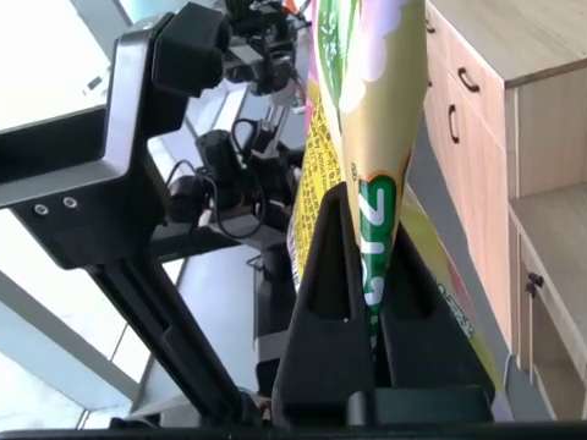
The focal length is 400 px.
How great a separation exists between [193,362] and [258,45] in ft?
4.205

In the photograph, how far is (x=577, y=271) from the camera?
629 millimetres

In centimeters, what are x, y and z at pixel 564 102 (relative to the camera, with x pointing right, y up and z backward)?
(47.5, 20.7, -66.1)

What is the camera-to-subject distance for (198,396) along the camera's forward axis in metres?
0.439

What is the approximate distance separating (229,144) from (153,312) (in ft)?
1.039

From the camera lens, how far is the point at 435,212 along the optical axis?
1748mm

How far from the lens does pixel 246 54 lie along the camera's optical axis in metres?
1.428

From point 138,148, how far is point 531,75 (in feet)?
2.167

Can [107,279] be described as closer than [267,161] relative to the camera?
Yes

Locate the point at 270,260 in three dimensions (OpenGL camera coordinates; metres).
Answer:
(-0.040, -0.074, -0.730)

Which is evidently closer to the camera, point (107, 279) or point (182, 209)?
point (107, 279)

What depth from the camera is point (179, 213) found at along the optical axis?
0.669 meters

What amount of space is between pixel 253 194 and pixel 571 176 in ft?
2.069

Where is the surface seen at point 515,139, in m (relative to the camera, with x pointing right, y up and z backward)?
(0.419, 0.151, -0.720)

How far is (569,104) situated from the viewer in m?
0.662

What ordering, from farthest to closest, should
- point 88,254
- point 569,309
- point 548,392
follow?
point 548,392, point 569,309, point 88,254

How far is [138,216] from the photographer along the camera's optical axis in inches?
11.97

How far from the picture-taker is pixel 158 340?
0.381 meters

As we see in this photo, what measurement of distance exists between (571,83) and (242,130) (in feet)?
1.828

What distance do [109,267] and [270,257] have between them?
41.0 centimetres

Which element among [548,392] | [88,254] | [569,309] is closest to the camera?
[88,254]

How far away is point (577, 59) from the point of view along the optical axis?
0.623 metres

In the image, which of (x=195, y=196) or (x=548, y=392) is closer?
(x=195, y=196)
